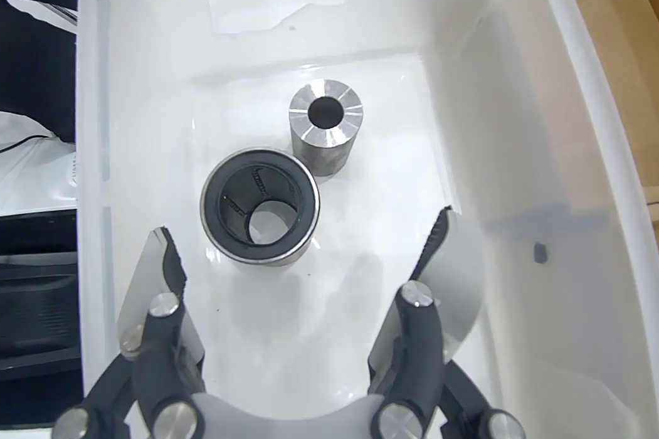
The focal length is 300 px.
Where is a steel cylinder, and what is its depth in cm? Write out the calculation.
Pixel: (325, 135)
Edge pixels: (287, 112), (355, 139)
Apparent size = sqrt((355 - 287)^2 + (139 - 112)^2) = 73 px
Real size: about 3.7 cm
Distance = focal length * real size / apparent size = 300 * 3.7 / 73 = 15.2 cm
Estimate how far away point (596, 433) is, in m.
0.11
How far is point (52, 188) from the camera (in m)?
0.44
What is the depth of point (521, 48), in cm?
12.7
